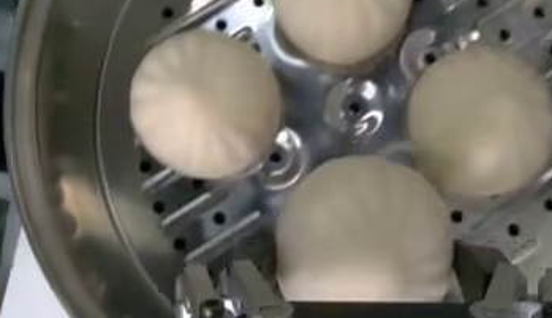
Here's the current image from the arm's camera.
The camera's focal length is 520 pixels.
Pixel (111, 73) appears at a camera distance of 299 millimeters.
Pixel (269, 27) appears at a camera distance of 294 millimeters.
Pixel (506, 309) appears at a camera distance of 146 millimeters.
Pixel (484, 217) appears at a camera distance of 272 millimeters.
Pixel (43, 144) appears at a camera distance of 239 millimeters.
Pixel (454, 10) appears at a camera distance of 279 millimeters.
Along the camera's viewing axis, pixel (527, 201) is 269 millimeters out.
